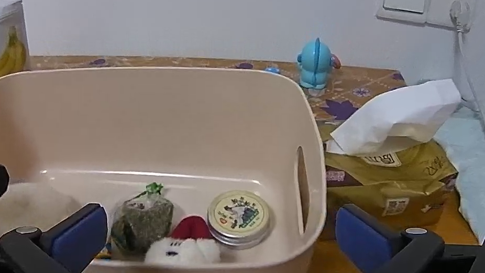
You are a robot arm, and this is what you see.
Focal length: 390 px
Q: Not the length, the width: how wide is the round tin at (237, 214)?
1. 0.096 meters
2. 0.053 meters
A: 2
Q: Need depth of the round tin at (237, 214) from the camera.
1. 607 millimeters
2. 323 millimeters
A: 2
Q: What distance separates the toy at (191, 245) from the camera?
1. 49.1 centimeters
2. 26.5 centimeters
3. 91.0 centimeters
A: 2
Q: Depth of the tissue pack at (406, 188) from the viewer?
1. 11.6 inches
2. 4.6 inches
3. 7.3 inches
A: 1
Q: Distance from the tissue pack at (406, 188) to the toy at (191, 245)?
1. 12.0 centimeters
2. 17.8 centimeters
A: 2
